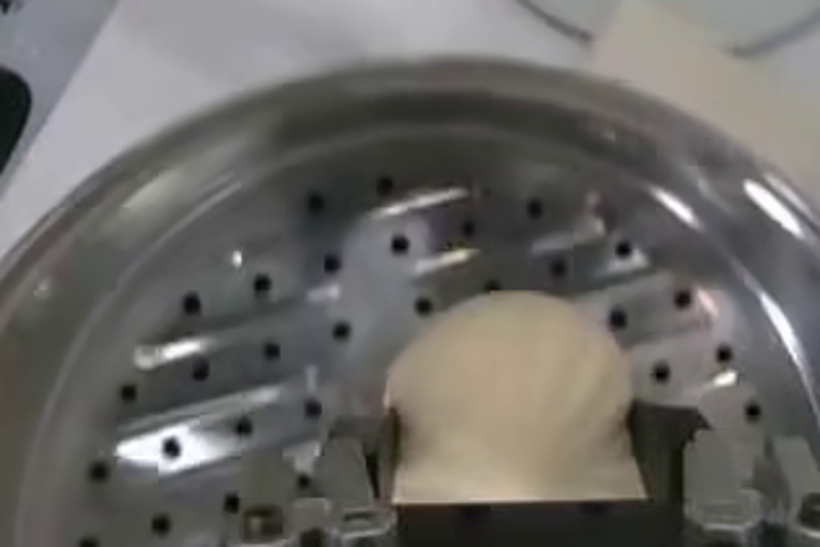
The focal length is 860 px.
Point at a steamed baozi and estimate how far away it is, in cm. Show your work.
Pixel: (504, 403)
Edges: (385, 403), (631, 391)
Size in pixels = √((631 − 385)² + (403 − 391)²) = 246 px
True size ≈ 6.8 cm
Distance = focal length × true size / size in pixels = 860 × 6.8 / 246 = 23.8 cm
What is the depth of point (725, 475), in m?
0.18
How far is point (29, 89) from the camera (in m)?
0.92
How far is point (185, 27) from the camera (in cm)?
43.0
